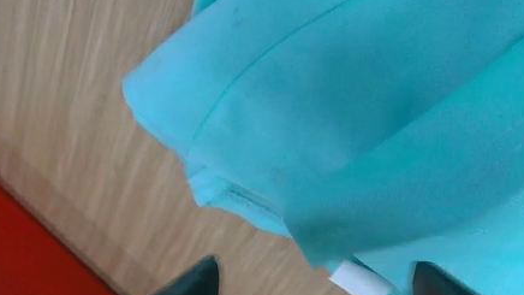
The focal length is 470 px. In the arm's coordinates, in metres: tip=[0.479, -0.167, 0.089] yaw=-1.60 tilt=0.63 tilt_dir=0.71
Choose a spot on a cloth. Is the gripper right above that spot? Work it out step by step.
Cloth: pixel (469, 95)
Spot straight below the gripper: (387, 196)
Error right in the picture ~ 0.033 m
Error up in the picture ~ 0.049 m
Picture right, in the arm's axes = (cos(yaw), sin(yaw)) = (cos(-1.60), sin(-1.60)) = (-0.029, -1.000)
Picture up, in the arm's axes = (-sin(yaw), cos(yaw)) = (1.000, -0.029)
Move = error right * picture right + error up * picture up = 0.033 * (-0.029, -1.000) + 0.049 * (1.000, -0.029) = (0.048, -0.034) m
Goal = tip + move = (0.479, -0.167) + (0.048, -0.034) = (0.527, -0.201) m
Distance to move = sqrt(0.048**2 + (-0.034)**2) = 0.059 m
Lined up (within 0.02 m)? 0.059 >= 0.02, so no
